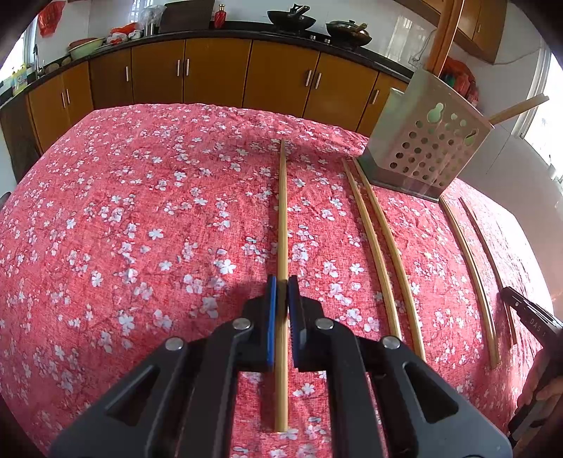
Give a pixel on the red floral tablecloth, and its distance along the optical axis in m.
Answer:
[140,211], 0.141 m

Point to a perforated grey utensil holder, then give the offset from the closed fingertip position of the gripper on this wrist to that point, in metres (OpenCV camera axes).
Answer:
(427, 155), offset (0.164, -0.118, 0.060)

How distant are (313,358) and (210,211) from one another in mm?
123

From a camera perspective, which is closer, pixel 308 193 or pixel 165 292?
pixel 165 292

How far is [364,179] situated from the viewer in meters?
0.221

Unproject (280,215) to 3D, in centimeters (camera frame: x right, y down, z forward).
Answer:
(0.0, -1.1, 16.3)

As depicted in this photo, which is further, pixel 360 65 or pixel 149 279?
pixel 360 65

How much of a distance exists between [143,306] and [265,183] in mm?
138

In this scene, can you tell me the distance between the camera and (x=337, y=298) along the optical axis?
133 mm

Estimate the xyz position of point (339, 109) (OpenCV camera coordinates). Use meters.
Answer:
(0.369, -0.754, 1.167)

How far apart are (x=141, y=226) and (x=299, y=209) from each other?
0.125 metres

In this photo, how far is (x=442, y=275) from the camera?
0.532ft

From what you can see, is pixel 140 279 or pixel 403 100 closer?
pixel 140 279

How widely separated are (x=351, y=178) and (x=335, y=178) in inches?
0.72

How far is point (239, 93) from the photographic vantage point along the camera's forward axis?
1.071 m

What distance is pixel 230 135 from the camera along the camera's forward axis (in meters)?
0.231

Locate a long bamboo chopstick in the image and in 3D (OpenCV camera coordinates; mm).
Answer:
[282,211], at (1, -14, 165)

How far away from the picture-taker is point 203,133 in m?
0.223

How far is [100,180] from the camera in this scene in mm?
150

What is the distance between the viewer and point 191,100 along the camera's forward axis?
1.068 metres
